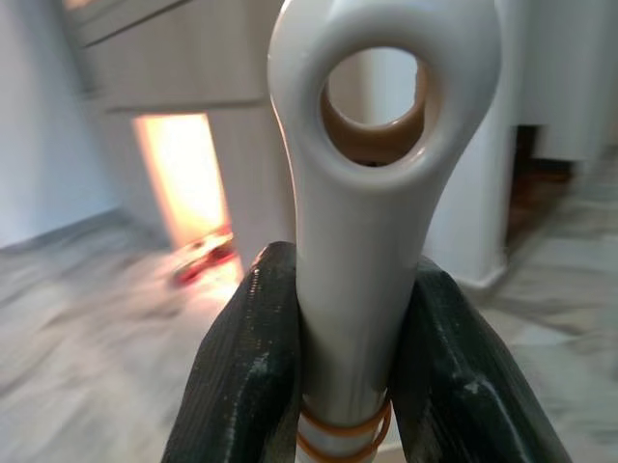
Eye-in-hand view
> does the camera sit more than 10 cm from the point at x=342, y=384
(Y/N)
N
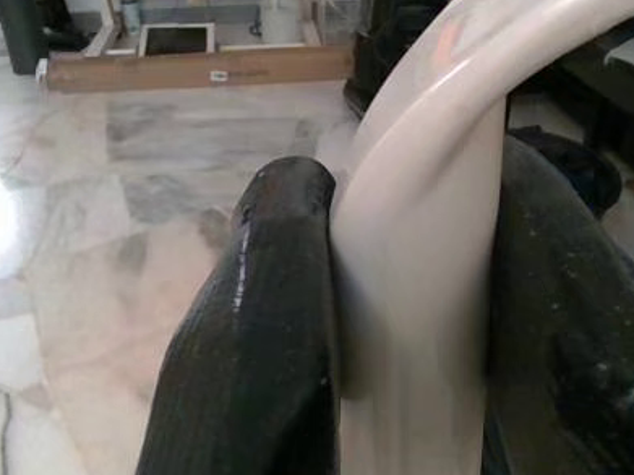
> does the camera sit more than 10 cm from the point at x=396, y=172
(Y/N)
N
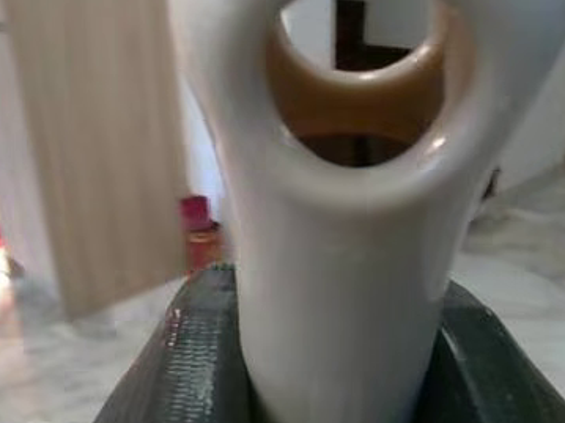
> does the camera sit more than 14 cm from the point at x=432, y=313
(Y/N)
N
